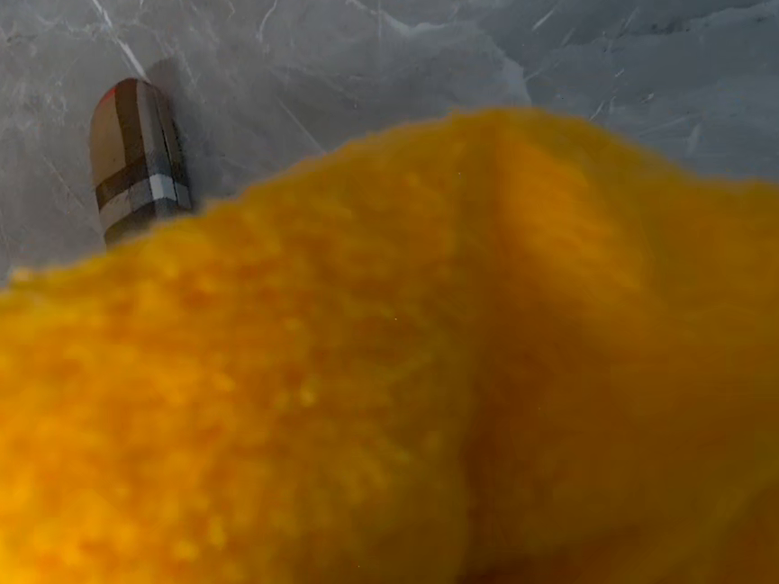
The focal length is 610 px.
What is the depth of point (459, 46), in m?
0.31
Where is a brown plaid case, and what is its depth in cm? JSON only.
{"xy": [137, 159], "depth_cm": 40.1}
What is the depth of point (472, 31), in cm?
30.5
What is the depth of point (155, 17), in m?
0.47
